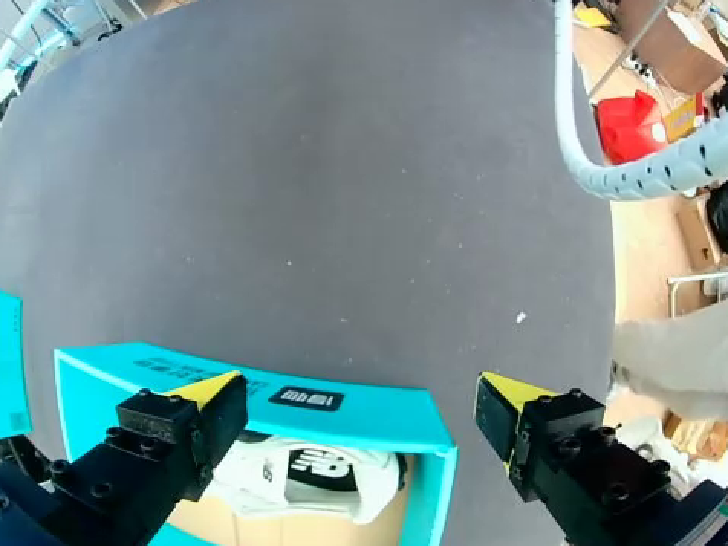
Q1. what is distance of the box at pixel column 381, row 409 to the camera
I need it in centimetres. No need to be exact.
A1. I'd say 24cm.

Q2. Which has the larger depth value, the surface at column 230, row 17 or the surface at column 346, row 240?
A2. Farther: the surface at column 230, row 17

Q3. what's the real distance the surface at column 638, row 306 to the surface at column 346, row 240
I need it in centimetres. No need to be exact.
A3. About 134cm, straight-line.

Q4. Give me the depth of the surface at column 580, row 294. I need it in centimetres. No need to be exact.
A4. It's 31cm away.

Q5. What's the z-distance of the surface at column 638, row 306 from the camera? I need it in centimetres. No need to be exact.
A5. Estimated at 98cm.

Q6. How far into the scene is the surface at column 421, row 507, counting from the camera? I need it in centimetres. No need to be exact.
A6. It's 22cm away.

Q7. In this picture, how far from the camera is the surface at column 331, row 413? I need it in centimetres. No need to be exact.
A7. About 22cm from the camera.

